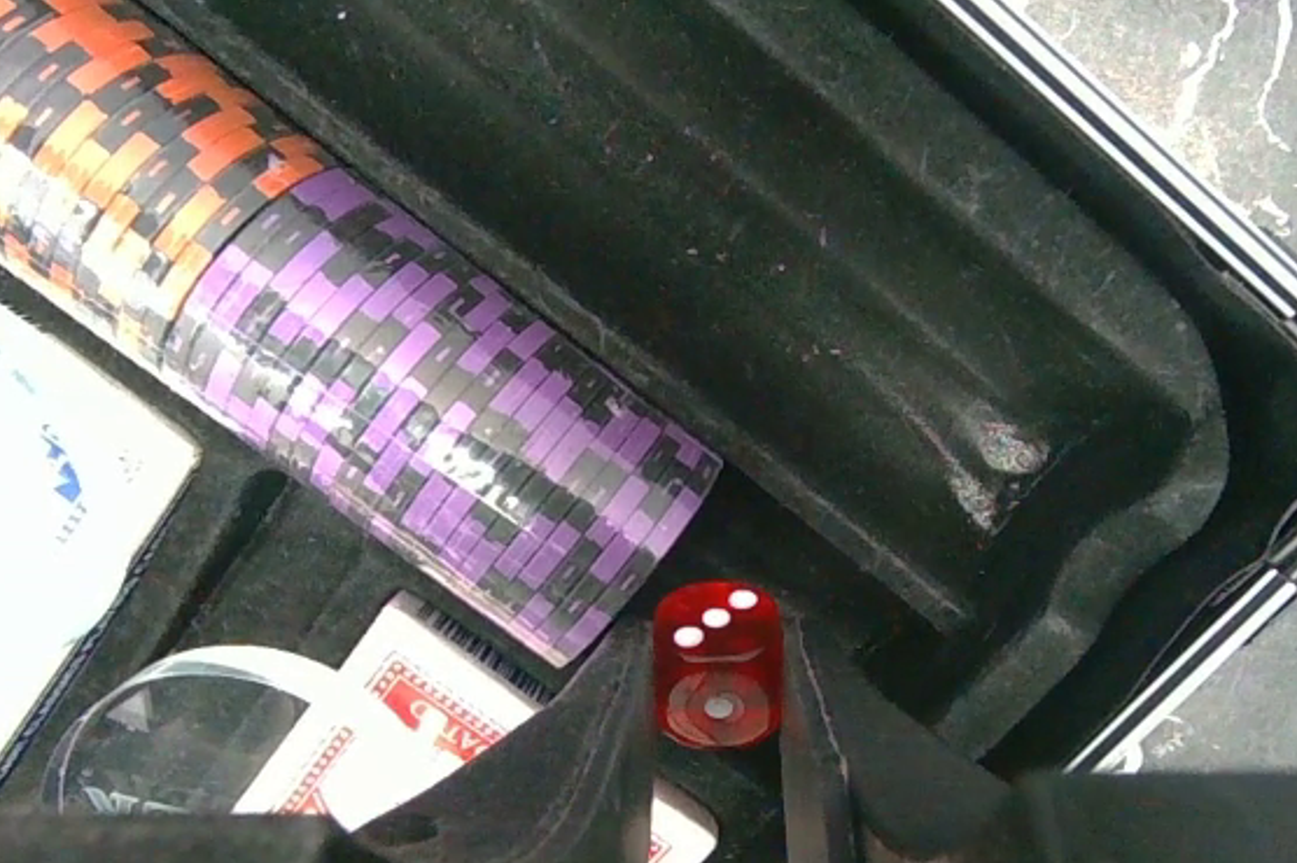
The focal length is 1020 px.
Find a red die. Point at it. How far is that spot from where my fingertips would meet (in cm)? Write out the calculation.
Where the fingertips would meet: pixel (721, 634), depth: about 14.9 cm
Red die: pixel (714, 658), depth: about 13.9 cm
Forward = object depth - fingertip depth = 13.9 - 14.9 = -1.0 cm
Right of the fingertips: about -0.1 cm
Down from the fingertips: about 0.2 cm
Total distance = sqrt(forward^2 + right^2 + down^2) = sqrt((-1.0)^2 + (-0.1)^2 + 0.2^2) = 1.0 cm
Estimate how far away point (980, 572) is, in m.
0.158
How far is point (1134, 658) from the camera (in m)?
0.133
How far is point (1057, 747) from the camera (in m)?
0.135
